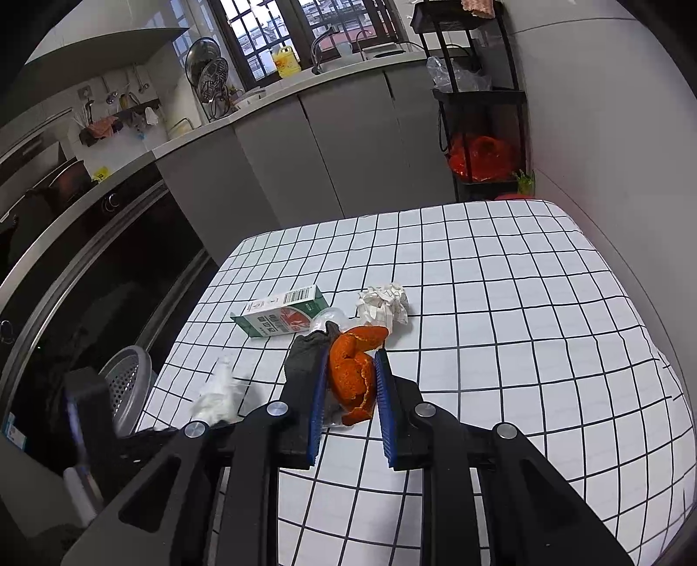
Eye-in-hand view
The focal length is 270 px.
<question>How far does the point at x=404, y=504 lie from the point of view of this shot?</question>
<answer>16.2 centimetres.</answer>
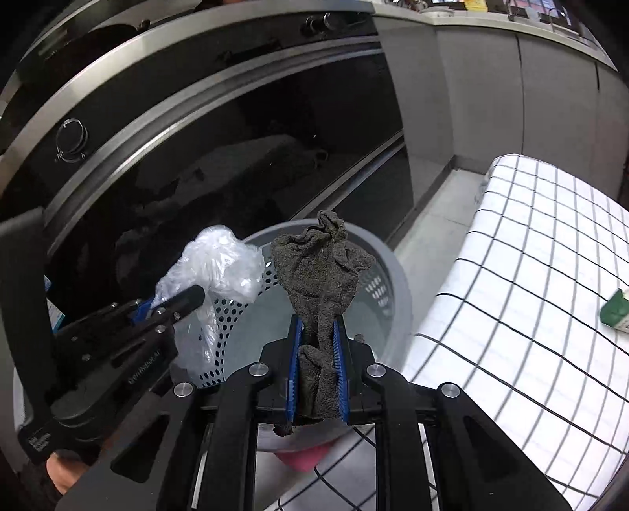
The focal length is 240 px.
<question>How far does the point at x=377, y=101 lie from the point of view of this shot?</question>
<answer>48.4 centimetres.</answer>
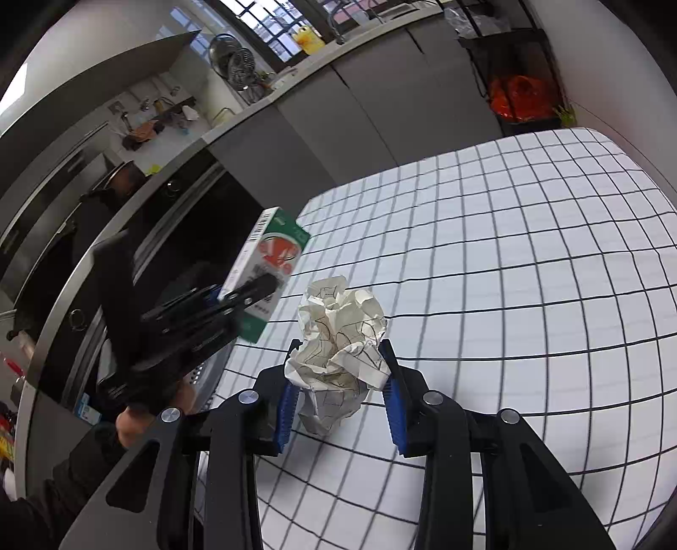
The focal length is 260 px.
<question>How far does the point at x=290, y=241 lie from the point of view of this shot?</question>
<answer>24.3 centimetres.</answer>
